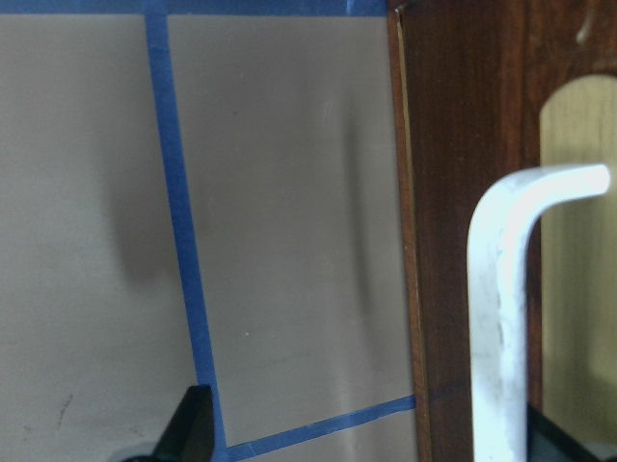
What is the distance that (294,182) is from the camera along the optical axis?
0.242 m

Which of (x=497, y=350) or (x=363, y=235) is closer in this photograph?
(x=497, y=350)

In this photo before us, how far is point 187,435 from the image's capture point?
116mm

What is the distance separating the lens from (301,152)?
24.1 centimetres

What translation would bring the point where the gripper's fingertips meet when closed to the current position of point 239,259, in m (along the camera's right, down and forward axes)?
(-0.050, -0.043, 0.078)

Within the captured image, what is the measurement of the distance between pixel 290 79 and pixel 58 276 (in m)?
0.150

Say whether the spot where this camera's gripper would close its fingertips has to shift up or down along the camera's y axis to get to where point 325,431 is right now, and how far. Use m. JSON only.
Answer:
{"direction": "down", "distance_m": 0.063}

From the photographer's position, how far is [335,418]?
27.1 centimetres

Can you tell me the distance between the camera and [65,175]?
20.6 cm

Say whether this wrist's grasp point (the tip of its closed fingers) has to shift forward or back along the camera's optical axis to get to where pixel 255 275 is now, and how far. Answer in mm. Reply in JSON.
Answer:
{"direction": "forward", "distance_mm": 82}

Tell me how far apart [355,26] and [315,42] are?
2.5 cm

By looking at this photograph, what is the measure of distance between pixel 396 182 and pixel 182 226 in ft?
0.404

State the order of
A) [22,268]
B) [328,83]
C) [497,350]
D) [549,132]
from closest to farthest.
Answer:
[497,350] → [549,132] → [22,268] → [328,83]

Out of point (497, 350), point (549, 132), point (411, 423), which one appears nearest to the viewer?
point (497, 350)

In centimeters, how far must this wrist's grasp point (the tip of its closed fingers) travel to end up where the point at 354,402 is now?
12.4

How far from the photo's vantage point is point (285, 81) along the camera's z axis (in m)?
0.233

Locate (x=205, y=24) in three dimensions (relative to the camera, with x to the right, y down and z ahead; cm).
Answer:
(-5.1, -10.1, 21.7)

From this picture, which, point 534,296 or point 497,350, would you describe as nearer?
point 497,350

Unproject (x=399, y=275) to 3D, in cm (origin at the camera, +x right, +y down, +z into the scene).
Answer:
(5.4, 2.6, 27.1)

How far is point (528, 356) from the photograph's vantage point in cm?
16.2

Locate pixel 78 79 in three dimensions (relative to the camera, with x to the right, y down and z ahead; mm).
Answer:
(-105, -70, 202)

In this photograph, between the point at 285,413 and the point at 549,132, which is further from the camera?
the point at 285,413

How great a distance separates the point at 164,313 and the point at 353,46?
0.569 feet

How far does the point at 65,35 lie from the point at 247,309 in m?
0.157

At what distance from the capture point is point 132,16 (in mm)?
206

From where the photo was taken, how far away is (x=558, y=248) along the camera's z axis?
0.475ft

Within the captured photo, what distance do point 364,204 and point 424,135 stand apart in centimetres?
5.1
